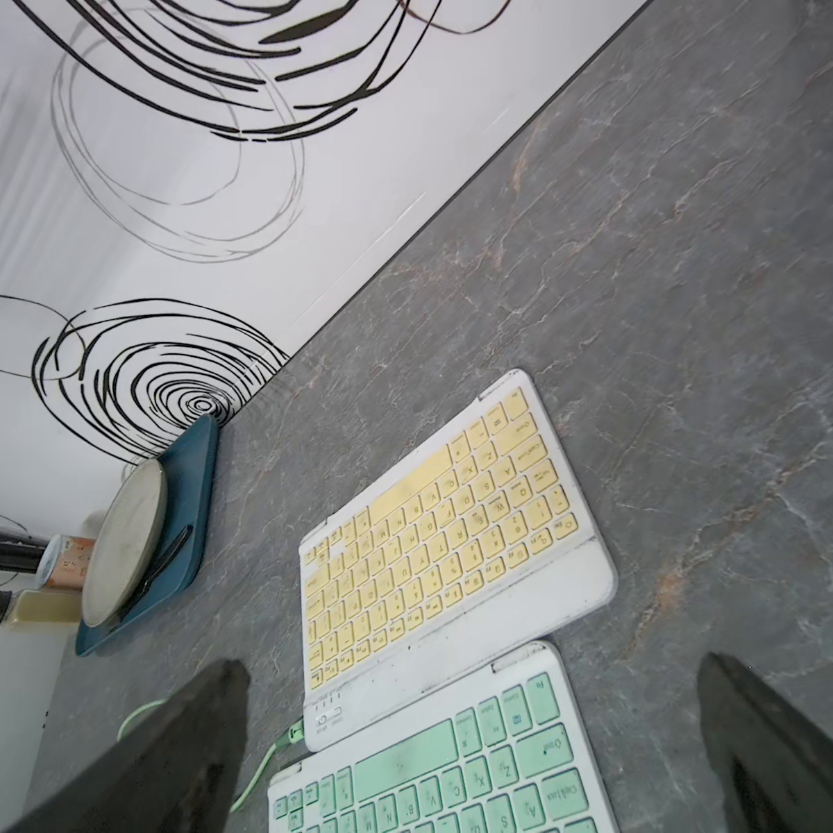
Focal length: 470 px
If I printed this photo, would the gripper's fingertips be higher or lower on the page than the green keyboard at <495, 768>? higher
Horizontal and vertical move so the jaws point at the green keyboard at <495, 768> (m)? right by 0.009 and down by 0.164
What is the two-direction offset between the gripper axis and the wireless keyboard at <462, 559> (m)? left by 0.009 and down by 0.115
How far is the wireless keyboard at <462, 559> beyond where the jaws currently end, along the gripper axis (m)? 0.158
